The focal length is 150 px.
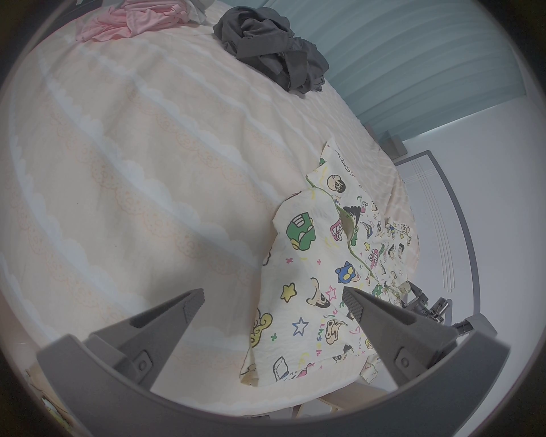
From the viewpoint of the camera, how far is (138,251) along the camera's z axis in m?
0.08

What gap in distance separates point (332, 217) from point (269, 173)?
0.11 metres

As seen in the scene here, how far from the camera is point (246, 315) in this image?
0.12 m

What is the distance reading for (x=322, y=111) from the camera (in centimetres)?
38.3

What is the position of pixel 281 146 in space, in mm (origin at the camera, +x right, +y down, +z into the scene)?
(13, -99, 192)

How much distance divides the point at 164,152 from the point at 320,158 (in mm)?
249

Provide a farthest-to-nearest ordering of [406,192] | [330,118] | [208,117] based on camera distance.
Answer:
[406,192] → [330,118] → [208,117]

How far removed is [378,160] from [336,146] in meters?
0.61

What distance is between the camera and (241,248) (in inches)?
5.13

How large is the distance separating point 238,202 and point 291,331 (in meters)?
0.15

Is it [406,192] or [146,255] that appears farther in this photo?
[406,192]

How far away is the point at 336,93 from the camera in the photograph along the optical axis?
2.456 feet

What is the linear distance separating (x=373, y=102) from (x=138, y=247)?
66.55 inches

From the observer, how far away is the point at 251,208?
0.15 meters

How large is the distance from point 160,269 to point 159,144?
0.10 meters

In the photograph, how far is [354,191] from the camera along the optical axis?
0.32 m

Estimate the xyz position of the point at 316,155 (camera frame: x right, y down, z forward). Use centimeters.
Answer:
(8.3, -11.8, 25.7)

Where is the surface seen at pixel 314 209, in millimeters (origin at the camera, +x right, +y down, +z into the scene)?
(56, -12, 189)

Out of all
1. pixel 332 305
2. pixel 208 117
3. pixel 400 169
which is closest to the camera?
pixel 208 117

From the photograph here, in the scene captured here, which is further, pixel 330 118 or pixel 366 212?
pixel 330 118

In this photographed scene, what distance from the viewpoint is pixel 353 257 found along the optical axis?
23.5 centimetres

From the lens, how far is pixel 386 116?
102.1 centimetres
